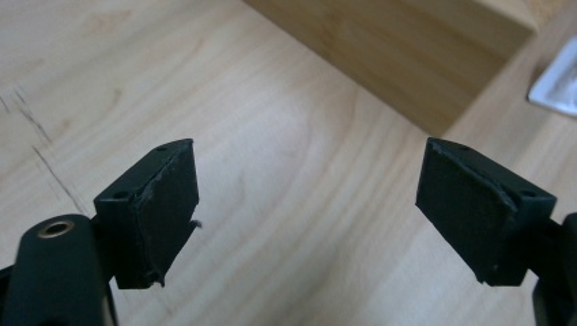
Q1. What's the depth to the point at [389, 86], in millimetres? Digits only.
A1. 170

Q2. What's the depth to the point at [550, 227], in millimetres? Digits only.
A2. 54

Q3. What's the depth to the point at [355, 122], in millimetres? Digits only.
A3. 174

